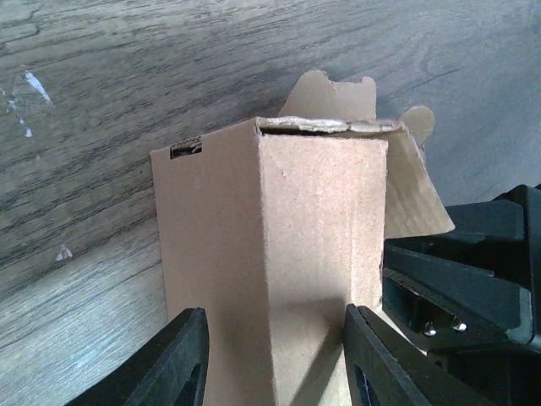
<question>How far away from the viewer does the surface at column 284, row 72 sit, in cm?</question>
<answer>18.0</answer>
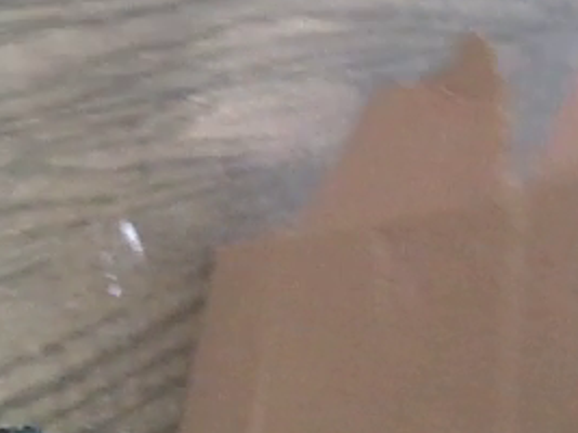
<question>How far away from the viewer does the surface at column 278, row 280 sit, in cm?</question>
<answer>25.8</answer>
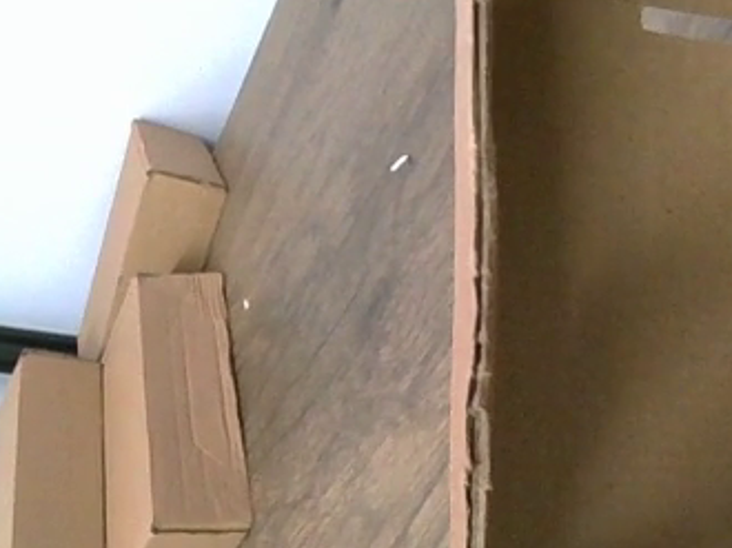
<question>How far away from the viewer does the surface at column 94, row 447 sit, in cm?</question>
<answer>56.6</answer>
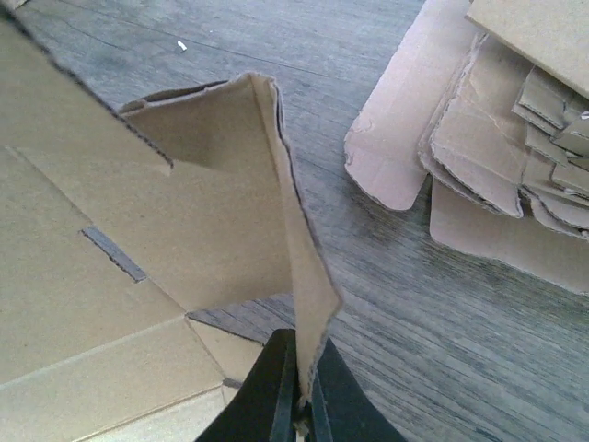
<question>How far away from the viewer does the surface at column 386, row 291 sit, in cm?</question>
<answer>19.9</answer>
